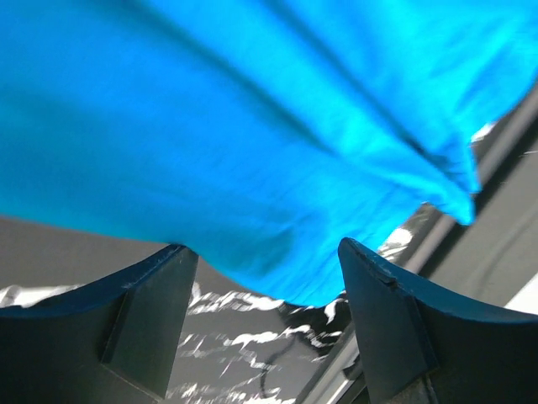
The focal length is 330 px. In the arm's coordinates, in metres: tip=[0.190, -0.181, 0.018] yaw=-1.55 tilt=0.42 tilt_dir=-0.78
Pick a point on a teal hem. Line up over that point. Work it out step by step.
Teal hem: at (316, 298)
Going straight down, the gripper lands at: (260, 235)
Offset right in the image: about 0.035 m
Offset up in the image: about -0.056 m
Image right, in the arm's axes = (cos(yaw), sin(yaw)) = (cos(-1.55), sin(-1.55)) = (0.021, -1.000)
Image up, in the arm's axes = (-sin(yaw), cos(yaw)) = (1.000, 0.021)
Move = offset right * image right + offset up * image up = 0.035 * (0.021, -1.000) + (-0.056) * (1.000, 0.021) = (-0.055, -0.036) m
Target = tip + move = (0.190, -0.181) + (-0.055, -0.036) = (0.135, -0.217) m
Distance to move = sqrt((-0.055)^2 + (-0.036)^2) = 0.066 m
Lined up to begin with (within 0.02 m)? 0.066 >= 0.02, so no
